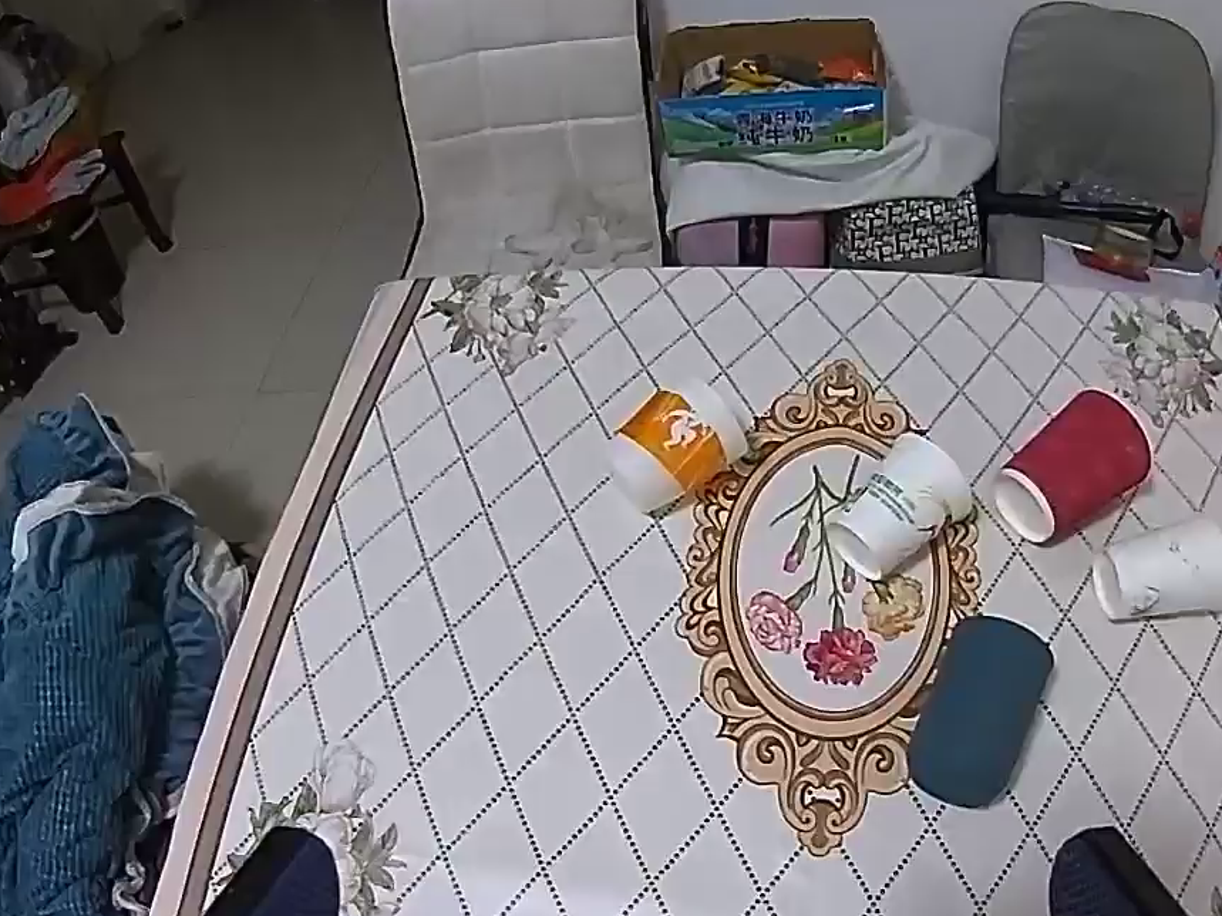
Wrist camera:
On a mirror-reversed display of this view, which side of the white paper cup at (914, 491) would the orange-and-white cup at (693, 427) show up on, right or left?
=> Right.
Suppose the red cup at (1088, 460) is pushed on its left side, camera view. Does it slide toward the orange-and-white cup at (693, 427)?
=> No.
